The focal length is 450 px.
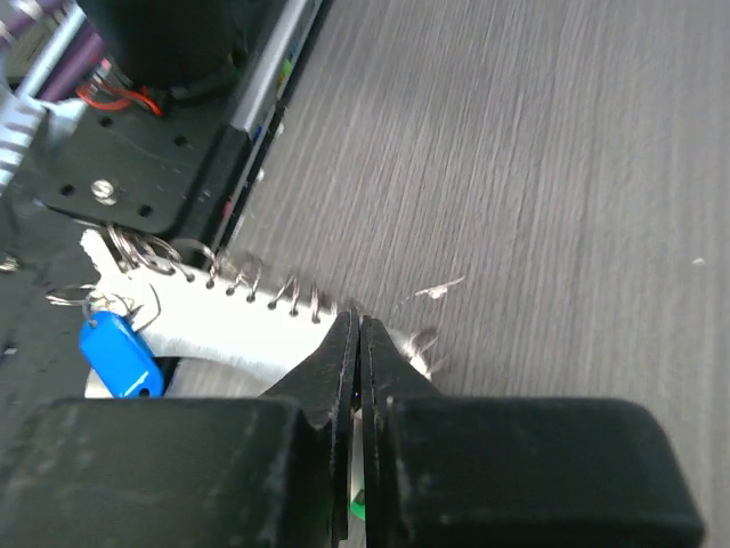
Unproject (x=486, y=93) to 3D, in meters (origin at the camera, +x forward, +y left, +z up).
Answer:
(0.240, -0.065, 0.097)

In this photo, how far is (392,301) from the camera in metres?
0.20

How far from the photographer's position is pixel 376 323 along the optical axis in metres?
0.14

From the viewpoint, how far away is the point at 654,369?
0.19 m

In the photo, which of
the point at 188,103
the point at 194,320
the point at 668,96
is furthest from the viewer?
the point at 668,96

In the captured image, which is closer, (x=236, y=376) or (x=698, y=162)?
(x=236, y=376)

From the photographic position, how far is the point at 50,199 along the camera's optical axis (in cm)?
20.4

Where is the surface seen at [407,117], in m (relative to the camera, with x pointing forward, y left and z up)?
(0.234, -0.022, 0.082)

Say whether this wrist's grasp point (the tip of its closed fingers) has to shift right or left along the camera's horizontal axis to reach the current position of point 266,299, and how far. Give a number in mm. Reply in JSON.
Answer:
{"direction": "left", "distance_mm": 40}

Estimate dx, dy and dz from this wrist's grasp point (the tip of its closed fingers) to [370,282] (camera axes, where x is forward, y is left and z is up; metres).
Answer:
(0.054, -0.004, 0.014)

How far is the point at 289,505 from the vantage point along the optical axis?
0.04 meters

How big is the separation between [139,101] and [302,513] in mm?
224

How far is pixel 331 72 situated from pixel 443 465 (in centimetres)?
24.7

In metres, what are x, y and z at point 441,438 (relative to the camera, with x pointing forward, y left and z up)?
(0.033, -0.006, -0.012)

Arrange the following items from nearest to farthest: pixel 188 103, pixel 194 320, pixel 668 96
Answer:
1. pixel 194 320
2. pixel 188 103
3. pixel 668 96

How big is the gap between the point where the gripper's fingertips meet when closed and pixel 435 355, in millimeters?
57

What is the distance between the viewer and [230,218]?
0.22 metres

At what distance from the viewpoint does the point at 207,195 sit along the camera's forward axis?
21.5 centimetres

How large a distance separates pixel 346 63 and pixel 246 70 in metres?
0.05

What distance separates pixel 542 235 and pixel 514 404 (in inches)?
7.63

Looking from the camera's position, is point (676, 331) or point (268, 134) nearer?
point (676, 331)

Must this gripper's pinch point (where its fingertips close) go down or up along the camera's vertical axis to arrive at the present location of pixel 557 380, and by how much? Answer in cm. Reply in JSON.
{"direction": "down", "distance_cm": 2.8}

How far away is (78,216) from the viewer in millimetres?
205

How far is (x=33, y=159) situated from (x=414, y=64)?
0.660ft

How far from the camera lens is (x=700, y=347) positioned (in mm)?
195

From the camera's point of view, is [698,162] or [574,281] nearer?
[574,281]

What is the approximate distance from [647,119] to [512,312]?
13.5cm
